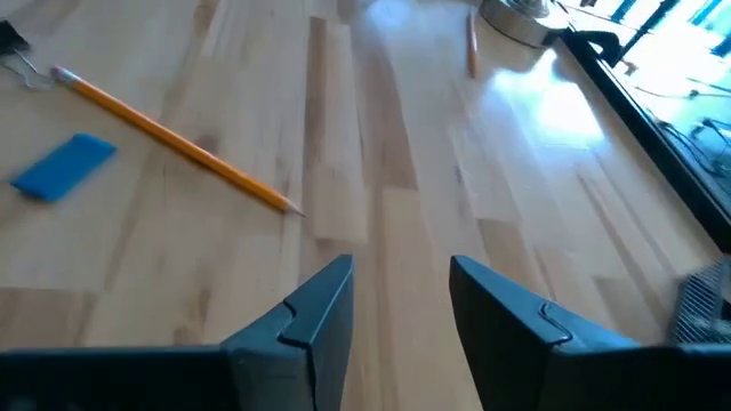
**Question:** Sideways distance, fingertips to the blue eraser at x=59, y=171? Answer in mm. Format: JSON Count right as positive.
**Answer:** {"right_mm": -177}

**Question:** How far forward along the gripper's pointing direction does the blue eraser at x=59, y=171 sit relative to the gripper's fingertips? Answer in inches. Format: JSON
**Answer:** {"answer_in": 3.6}

